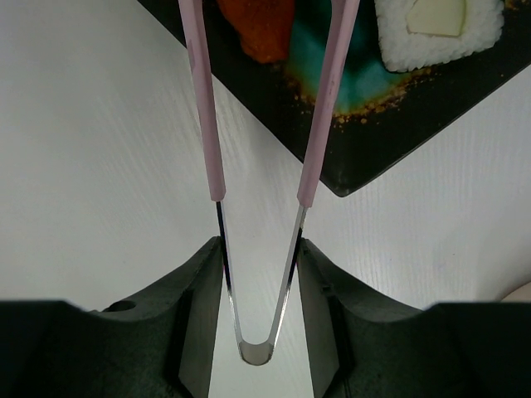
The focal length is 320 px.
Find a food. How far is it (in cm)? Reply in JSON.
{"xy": [408, 50], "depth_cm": 11.9}
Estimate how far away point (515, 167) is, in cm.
18.0
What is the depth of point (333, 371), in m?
0.07
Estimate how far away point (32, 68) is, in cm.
16.6
